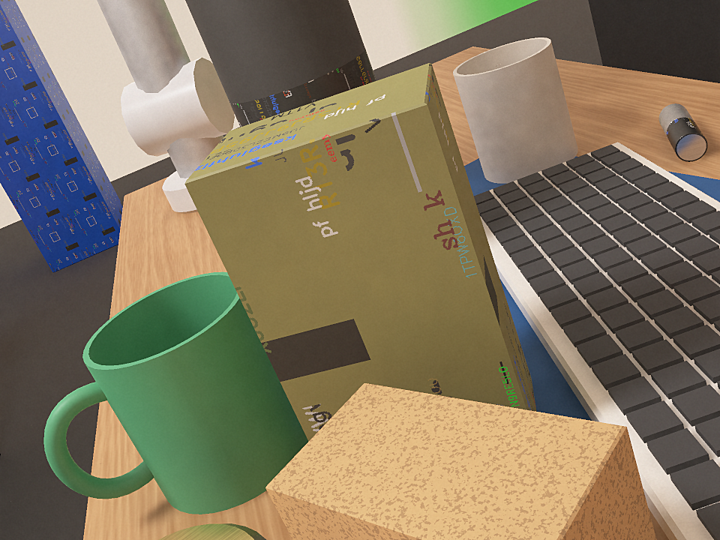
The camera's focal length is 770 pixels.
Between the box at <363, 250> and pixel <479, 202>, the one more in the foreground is the box at <363, 250>.
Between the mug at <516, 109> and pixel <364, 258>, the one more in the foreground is pixel <364, 258>.
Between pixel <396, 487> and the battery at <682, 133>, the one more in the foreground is pixel <396, 487>.
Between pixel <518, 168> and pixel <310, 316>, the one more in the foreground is pixel <310, 316>.
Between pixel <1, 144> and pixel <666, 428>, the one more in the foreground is pixel <666, 428>.
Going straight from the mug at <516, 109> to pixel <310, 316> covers 0.341 m.
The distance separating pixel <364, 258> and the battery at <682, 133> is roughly 0.339 m.
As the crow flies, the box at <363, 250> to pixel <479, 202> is 0.285 m.
